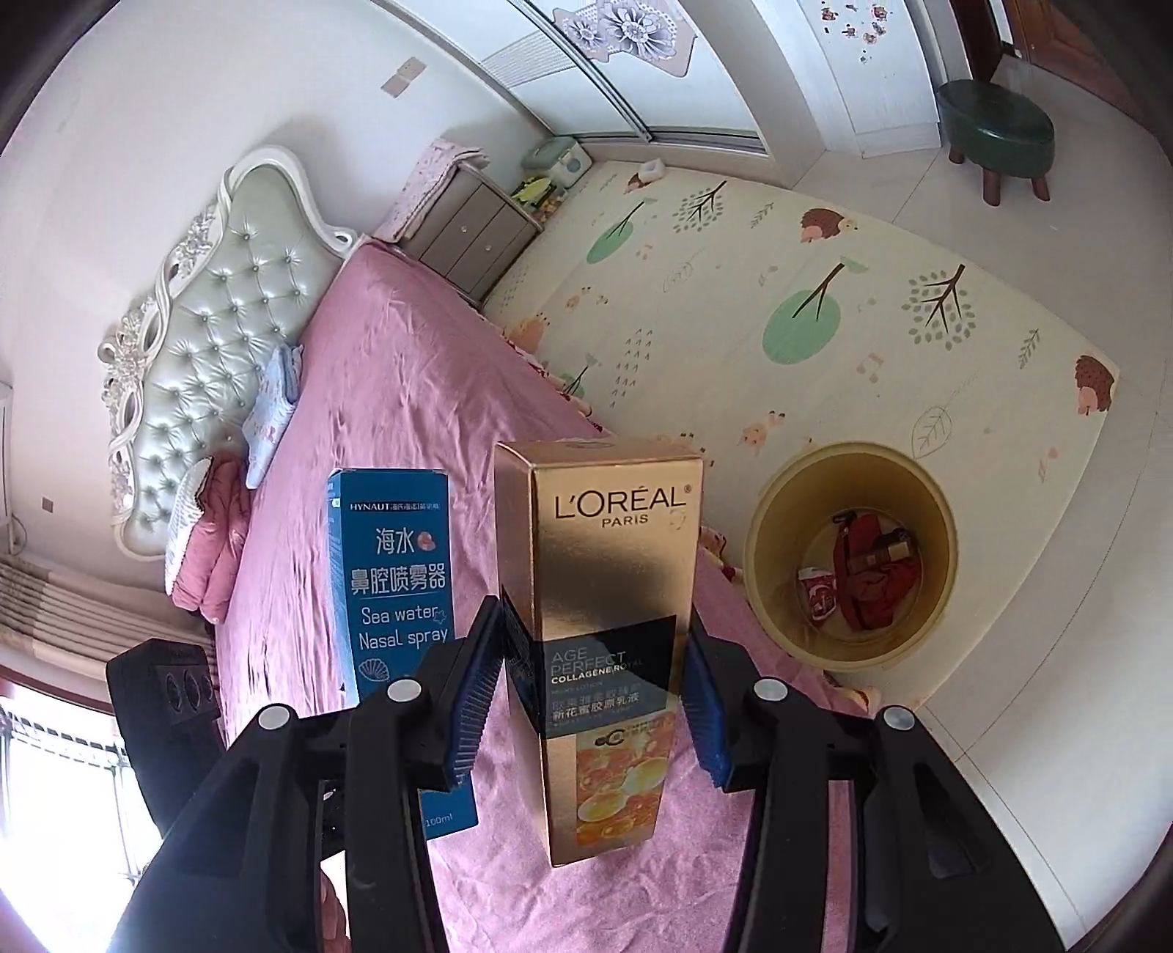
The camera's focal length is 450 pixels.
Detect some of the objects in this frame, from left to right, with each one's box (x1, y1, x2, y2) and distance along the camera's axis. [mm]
1. folded pink cloth: [172, 457, 251, 624]; 1394 mm
2. light blue pillow: [242, 343, 302, 490]; 1370 mm
3. gray nightstand: [400, 163, 542, 305]; 1476 mm
4. cream play mat: [485, 163, 1119, 704]; 922 mm
5. red bag: [834, 511, 921, 631]; 618 mm

